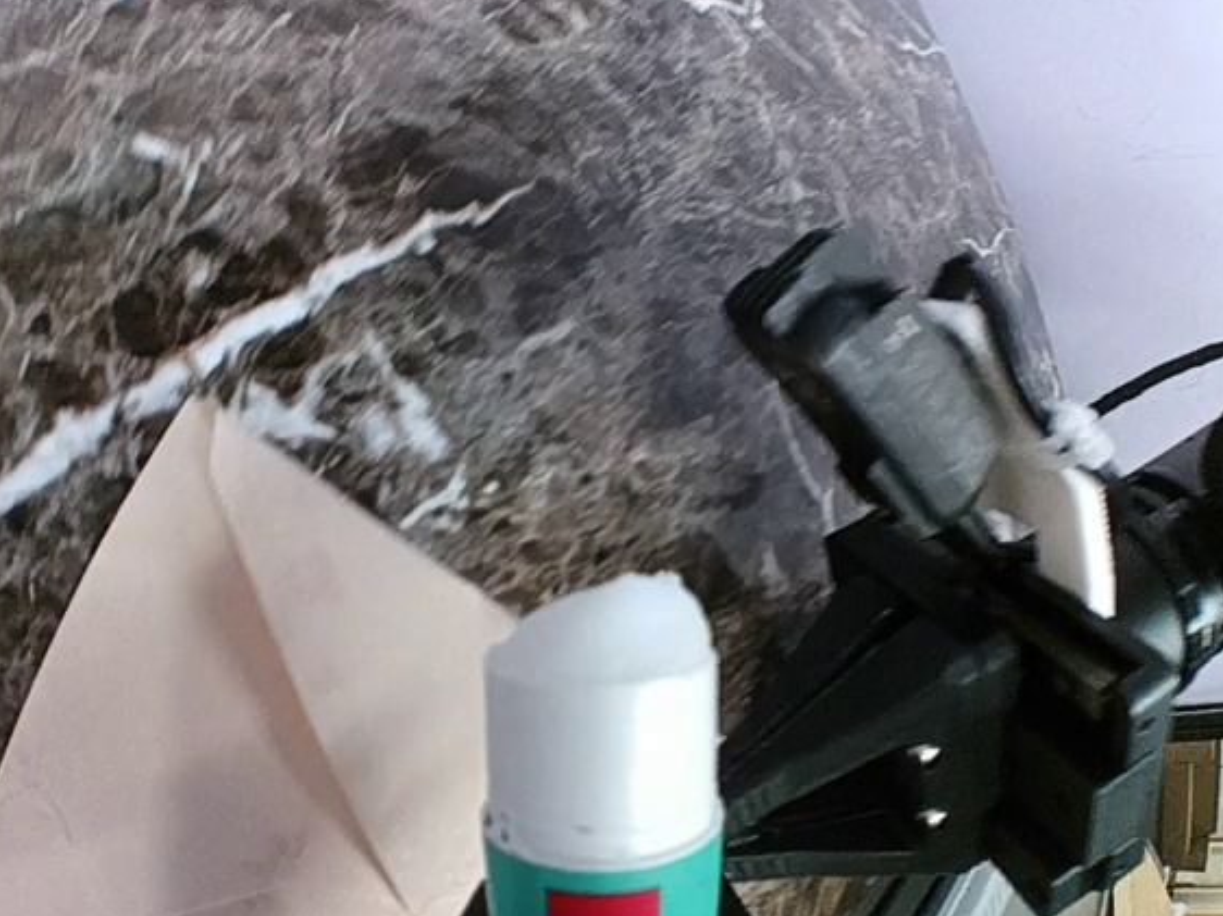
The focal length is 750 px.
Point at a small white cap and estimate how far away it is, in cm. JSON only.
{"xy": [601, 682], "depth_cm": 5.7}
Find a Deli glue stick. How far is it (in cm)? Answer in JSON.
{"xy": [601, 812], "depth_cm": 5.7}
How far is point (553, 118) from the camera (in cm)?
17.6
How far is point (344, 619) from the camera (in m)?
0.123
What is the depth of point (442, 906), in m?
0.125
